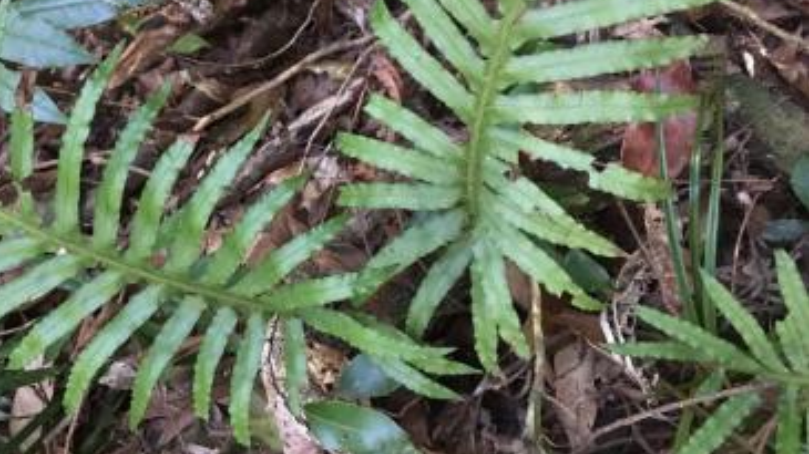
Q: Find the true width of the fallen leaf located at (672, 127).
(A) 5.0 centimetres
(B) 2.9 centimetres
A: (A) 5.0 centimetres
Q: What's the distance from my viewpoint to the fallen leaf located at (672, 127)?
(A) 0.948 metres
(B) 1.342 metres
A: (B) 1.342 metres
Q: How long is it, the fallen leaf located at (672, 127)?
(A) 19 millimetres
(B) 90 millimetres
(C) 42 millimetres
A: (B) 90 millimetres
